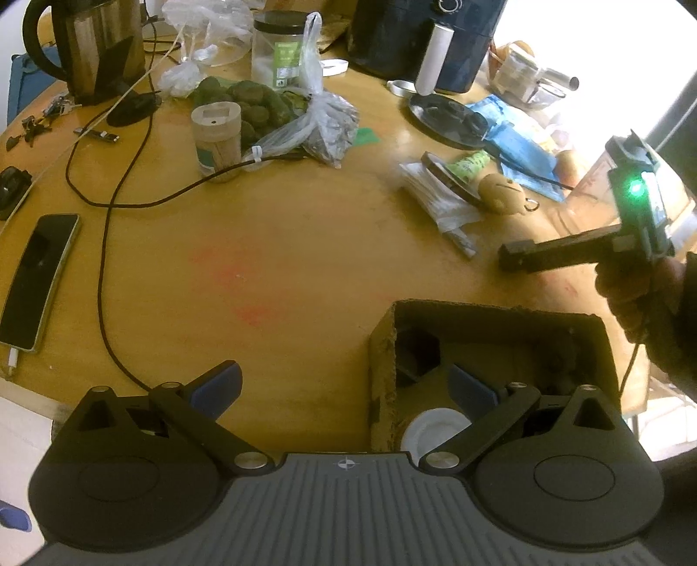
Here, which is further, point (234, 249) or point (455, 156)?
point (455, 156)

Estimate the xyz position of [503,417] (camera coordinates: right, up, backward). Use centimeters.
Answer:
(4.2, -3.3, -7.5)

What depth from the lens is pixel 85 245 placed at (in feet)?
0.79

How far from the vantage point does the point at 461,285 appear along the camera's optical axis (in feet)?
0.99

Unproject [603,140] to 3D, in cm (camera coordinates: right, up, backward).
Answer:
(44.3, 26.4, -38.3)

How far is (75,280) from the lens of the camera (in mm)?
225

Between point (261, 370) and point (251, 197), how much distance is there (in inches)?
6.68

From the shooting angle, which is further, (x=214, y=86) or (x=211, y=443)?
(x=214, y=86)

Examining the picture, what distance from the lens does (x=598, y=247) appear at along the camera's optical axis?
224 mm

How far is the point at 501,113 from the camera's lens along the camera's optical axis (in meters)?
0.44

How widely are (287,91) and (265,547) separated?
0.43 metres

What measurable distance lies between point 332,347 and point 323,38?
592 millimetres

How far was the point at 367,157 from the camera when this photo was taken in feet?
1.18

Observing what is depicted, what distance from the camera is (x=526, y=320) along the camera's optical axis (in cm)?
23.0

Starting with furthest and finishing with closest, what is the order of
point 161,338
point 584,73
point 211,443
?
point 584,73, point 161,338, point 211,443

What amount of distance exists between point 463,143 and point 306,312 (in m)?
0.33

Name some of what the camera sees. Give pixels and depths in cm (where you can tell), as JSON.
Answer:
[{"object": "open cardboard box", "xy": [501, 314], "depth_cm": 21.9}, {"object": "black cable", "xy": [102, 261]}, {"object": "kettle", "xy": [92, 48]}, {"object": "phone", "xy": [39, 279]}]

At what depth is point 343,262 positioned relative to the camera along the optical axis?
0.943ft
